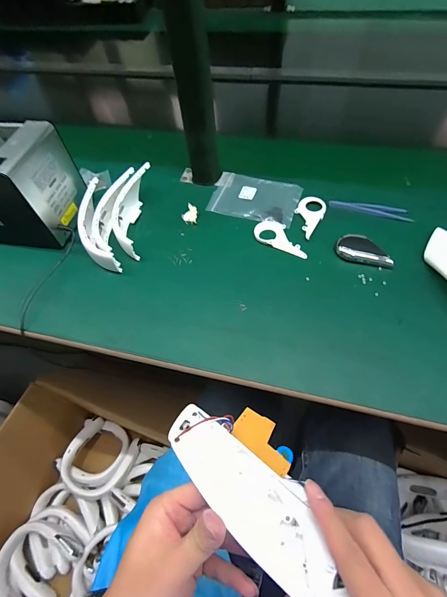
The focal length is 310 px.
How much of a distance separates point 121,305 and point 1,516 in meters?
0.748

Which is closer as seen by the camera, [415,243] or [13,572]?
[415,243]

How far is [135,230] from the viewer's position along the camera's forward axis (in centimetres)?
53.2

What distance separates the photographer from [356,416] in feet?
1.608

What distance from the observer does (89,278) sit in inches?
18.64

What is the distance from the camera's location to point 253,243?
0.490 m

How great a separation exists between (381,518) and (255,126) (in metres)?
1.441

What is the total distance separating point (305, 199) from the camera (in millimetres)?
531

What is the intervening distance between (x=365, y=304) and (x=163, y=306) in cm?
28.9

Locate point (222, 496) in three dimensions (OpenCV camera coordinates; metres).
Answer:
(-0.001, 0.154, 0.241)

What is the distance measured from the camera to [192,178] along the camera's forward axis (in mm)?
591

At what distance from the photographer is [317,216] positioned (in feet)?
1.675

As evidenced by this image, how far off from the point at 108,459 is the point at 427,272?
109.6cm

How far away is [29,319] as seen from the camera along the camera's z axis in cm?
44.6

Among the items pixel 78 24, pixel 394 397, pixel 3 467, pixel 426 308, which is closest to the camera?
pixel 394 397

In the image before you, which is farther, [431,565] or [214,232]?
[431,565]

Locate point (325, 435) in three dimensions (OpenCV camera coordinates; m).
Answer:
(0.169, 0.227, 0.511)

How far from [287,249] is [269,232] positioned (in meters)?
0.045

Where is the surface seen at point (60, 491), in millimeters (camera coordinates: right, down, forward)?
(-518, 613, 983)

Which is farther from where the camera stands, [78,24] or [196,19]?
[78,24]

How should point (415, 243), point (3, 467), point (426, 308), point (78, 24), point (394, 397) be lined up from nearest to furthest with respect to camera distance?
point (394, 397)
point (426, 308)
point (415, 243)
point (3, 467)
point (78, 24)

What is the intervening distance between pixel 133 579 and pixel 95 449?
3.222 feet

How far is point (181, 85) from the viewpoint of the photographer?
1.423 ft
